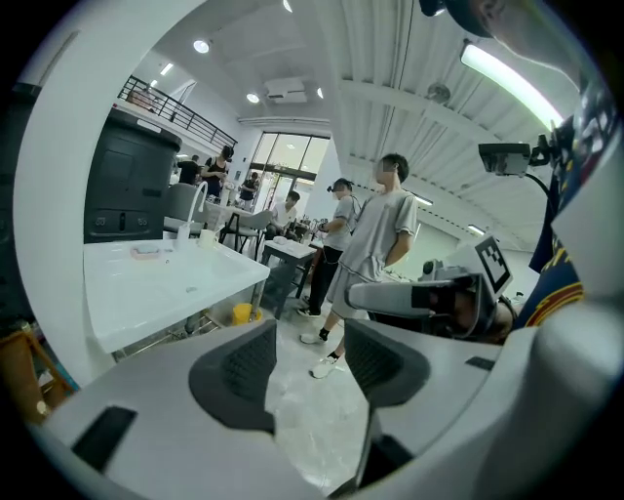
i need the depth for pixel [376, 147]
2.32 metres

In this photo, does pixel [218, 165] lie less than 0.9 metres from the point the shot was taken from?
No

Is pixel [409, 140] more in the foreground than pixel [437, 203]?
Yes

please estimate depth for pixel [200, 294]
0.37 metres

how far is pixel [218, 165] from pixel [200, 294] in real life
2.32 metres

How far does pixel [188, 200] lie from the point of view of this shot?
0.88 metres

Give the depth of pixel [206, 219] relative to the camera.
1.11 metres

